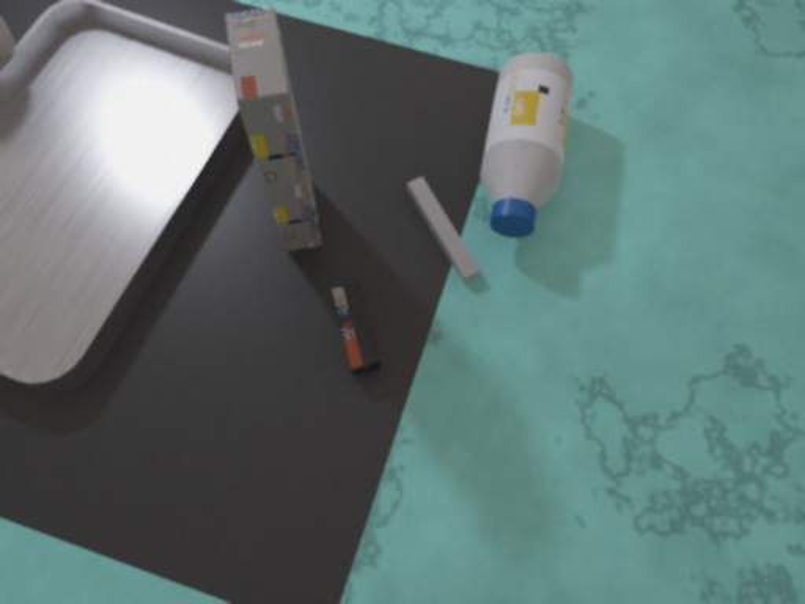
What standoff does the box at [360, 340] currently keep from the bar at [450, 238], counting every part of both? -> 6.6 cm
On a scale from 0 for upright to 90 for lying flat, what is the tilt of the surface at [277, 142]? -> 0 deg
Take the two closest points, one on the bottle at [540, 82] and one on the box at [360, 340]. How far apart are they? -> 9.6 cm
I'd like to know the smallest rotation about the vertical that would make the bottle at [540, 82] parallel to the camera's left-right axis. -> 78 deg
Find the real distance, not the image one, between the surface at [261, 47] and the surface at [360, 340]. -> 18.1 cm
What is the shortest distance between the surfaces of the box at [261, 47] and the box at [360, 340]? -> 4.2 cm
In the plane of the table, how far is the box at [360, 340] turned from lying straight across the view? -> 75 deg
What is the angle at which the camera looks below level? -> 68 deg
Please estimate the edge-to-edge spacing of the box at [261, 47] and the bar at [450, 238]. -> 6.8 cm
